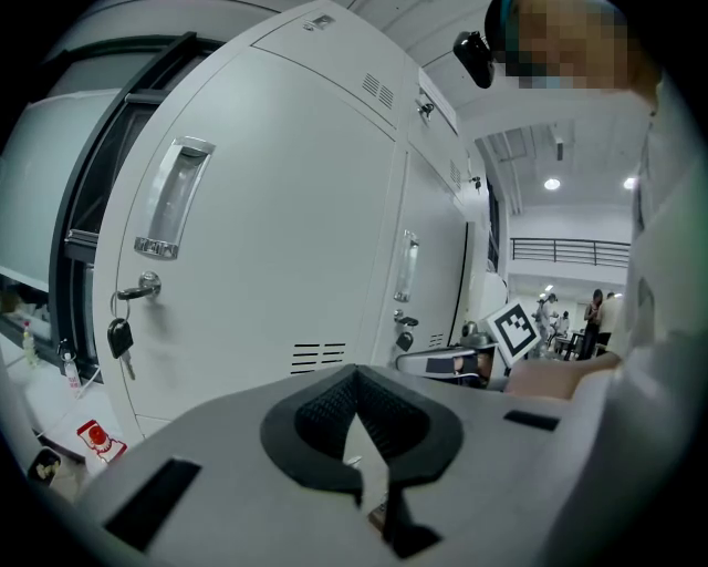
viewer distance to point (370, 228):
209 mm
nearest pick (point (404, 325), point (336, 387)):
point (336, 387)
depth to point (300, 137):
142 mm
true distance point (309, 269) to point (336, 387):
118 mm
